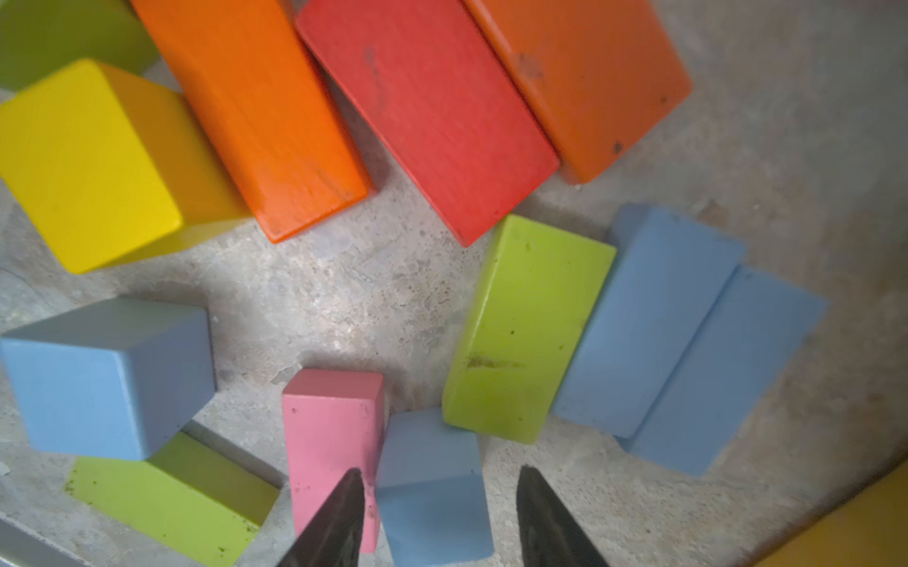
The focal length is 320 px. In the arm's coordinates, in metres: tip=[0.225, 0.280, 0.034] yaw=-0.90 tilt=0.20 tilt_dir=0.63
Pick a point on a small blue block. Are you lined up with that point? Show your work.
Small blue block: pixel (432, 510)
Spot straight below the gripper: (443, 479)
Gap right in the image ≈ -0.003 m
Gap up in the image ≈ -0.002 m
Image right, in the arm's axes = (cos(yaw), sin(yaw)) = (cos(-0.90), sin(-0.90)) = (0.622, -0.783)
Image up, in the arm's axes = (-sin(yaw), cos(yaw)) = (0.783, 0.622)
Move = gap right · image right + gap up · image up = -0.003 · (0.622, -0.783) + (-0.002) · (0.783, 0.622) = (-0.003, 0.001) m
New position = tip + move = (0.225, 0.280) + (-0.003, 0.001) = (0.222, 0.281) m
Distance to move = √((-0.003)² + 0.001²) = 0.003 m
Lined up (within 0.02 m)? 0.003 < 0.02, so yes
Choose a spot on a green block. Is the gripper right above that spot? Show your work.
Green block: pixel (526, 324)
Spot straight below the gripper: (443, 479)
Gap right in the image ≈ 0.023 m
Gap up in the image ≈ 0.044 m
Image right, in the arm's axes = (cos(yaw), sin(yaw)) = (cos(-0.90), sin(-0.90)) = (0.622, -0.783)
Image up, in the arm's axes = (-sin(yaw), cos(yaw)) = (0.783, 0.622)
Move = gap right · image right + gap up · image up = 0.023 · (0.622, -0.783) + 0.044 · (0.783, 0.622) = (0.049, 0.009) m
New position = tip + move = (0.225, 0.280) + (0.049, 0.009) = (0.274, 0.289) m
Distance to move = √(0.049² + 0.009²) = 0.050 m
Lined up (within 0.02 m)? 0.050 ≥ 0.02, so no
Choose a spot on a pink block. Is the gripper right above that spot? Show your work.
Pink block: pixel (328, 432)
Spot straight below the gripper: (443, 479)
Gap right in the image ≈ -0.035 m
Gap up in the image ≈ 0.011 m
Image right, in the arm's axes = (cos(yaw), sin(yaw)) = (cos(-0.90), sin(-0.90)) = (0.622, -0.783)
Image up, in the arm's axes = (-sin(yaw), cos(yaw)) = (0.783, 0.622)
Move = gap right · image right + gap up · image up = -0.035 · (0.622, -0.783) + 0.011 · (0.783, 0.622) = (-0.013, 0.034) m
New position = tip + move = (0.225, 0.280) + (-0.013, 0.034) = (0.212, 0.314) m
Distance to move = √((-0.013)² + 0.034²) = 0.036 m
Lined up (within 0.02 m)? 0.036 ≥ 0.02, so no
